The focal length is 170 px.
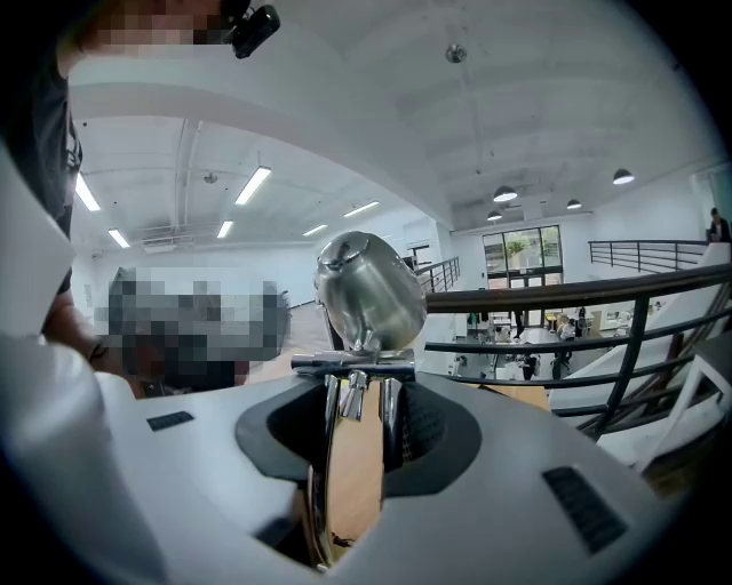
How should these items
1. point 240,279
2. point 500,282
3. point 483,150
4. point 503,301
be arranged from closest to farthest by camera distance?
1. point 503,301
2. point 483,150
3. point 240,279
4. point 500,282

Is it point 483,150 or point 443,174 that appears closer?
point 483,150

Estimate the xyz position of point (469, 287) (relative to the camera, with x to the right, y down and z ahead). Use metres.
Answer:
(4.735, -0.008, 7.108)

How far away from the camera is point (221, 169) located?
8.493 ft

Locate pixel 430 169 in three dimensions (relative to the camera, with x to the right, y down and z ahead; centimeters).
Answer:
(183.5, -328.4, 409.1)

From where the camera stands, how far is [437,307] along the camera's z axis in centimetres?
68.8

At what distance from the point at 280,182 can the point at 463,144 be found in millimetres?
4639

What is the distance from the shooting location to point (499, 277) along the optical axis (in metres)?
6.728

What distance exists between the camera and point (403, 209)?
19.275ft

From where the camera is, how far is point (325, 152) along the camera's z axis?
4.066 ft

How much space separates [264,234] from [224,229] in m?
2.462

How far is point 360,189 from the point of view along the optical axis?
526.5cm

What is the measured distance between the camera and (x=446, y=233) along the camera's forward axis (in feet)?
20.407

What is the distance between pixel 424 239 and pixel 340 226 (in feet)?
10.949

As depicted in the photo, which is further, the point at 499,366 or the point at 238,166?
the point at 499,366

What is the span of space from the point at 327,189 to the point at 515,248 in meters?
7.996

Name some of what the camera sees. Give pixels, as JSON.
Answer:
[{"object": "lamp", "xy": [367, 290]}]

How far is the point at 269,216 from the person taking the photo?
5638mm
